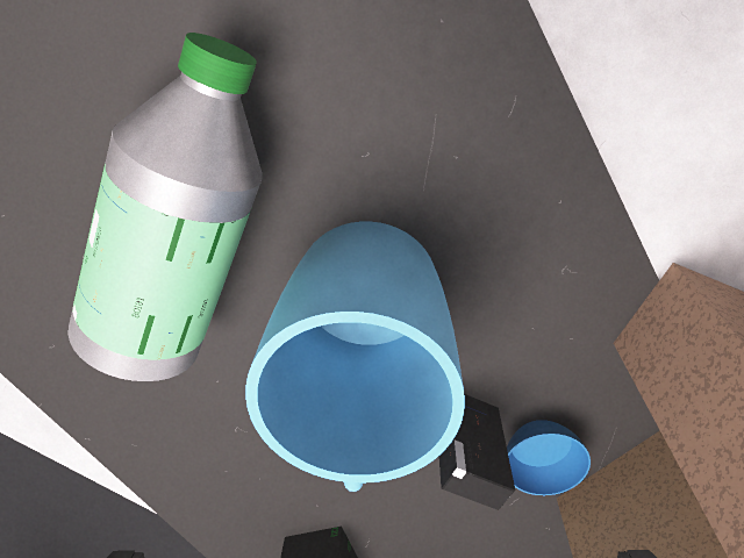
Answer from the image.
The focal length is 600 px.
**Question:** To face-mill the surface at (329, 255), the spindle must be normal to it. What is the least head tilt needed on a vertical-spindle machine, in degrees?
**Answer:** 86

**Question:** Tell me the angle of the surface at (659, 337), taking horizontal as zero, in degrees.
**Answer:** 90

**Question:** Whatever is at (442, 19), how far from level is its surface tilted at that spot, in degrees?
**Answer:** 0

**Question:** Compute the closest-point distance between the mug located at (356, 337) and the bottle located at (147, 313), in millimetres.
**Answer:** 29

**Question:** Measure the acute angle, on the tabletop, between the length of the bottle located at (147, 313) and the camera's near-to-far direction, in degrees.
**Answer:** 19

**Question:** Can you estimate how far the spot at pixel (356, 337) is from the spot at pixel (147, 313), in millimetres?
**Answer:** 121

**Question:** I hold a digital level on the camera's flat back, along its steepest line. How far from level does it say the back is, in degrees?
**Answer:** 29

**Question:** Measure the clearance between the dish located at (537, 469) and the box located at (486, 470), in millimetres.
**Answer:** 11

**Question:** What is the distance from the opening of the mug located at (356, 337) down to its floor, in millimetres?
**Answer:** 95

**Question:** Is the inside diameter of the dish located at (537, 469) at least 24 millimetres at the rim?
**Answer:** Yep

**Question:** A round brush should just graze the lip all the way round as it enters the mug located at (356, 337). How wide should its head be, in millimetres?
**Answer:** 82

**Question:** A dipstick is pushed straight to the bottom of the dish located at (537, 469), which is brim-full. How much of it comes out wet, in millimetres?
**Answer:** 18

